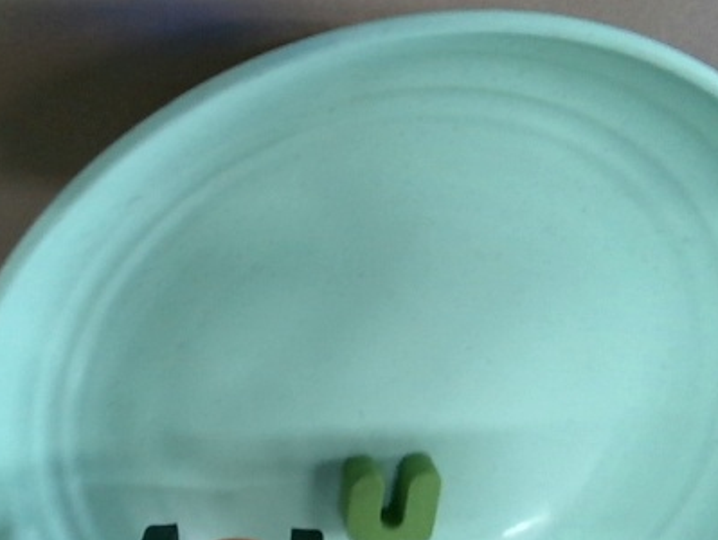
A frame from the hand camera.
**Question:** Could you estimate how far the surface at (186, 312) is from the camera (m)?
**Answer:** 0.144

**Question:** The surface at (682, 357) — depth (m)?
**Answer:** 0.176

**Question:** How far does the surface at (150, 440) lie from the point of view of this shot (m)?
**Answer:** 0.153

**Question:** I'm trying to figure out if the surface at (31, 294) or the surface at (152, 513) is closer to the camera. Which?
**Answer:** surface at (31, 294)

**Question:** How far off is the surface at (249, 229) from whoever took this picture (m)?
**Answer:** 0.141

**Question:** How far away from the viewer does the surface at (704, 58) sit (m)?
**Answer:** 0.155

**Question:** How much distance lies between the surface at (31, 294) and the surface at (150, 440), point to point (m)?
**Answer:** 0.051

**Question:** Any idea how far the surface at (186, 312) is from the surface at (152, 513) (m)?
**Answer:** 0.054

